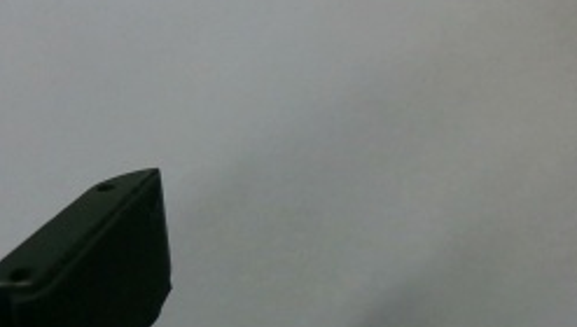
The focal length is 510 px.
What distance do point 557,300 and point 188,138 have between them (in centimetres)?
13.9

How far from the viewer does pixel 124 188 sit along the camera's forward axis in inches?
3.45

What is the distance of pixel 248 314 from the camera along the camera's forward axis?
158 millimetres

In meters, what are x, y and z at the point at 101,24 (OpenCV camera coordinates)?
(-0.088, -0.066, 0.248)

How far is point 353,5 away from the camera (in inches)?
8.51

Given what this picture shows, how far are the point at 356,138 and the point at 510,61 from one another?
0.07 meters

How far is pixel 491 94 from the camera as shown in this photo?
177 millimetres

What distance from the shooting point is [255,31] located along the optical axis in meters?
0.22

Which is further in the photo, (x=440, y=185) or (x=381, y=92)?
(x=381, y=92)

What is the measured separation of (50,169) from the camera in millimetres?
208

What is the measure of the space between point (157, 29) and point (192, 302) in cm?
13.2

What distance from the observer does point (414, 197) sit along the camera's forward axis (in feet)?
0.54

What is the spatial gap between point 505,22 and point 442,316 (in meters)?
0.12

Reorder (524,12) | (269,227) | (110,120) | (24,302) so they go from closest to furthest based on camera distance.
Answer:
(24,302), (269,227), (524,12), (110,120)

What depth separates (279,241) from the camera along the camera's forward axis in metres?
0.17

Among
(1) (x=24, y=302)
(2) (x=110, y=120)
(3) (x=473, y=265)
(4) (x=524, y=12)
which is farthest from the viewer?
(2) (x=110, y=120)

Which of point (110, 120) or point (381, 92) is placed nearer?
point (381, 92)

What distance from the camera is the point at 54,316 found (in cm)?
6.4

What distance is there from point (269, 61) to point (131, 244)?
0.457 feet

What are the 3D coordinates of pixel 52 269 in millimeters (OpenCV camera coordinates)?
(-29, 13, 66)

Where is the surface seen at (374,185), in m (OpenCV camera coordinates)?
(0.030, 0.008, 0.170)

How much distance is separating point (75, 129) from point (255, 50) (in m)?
0.08
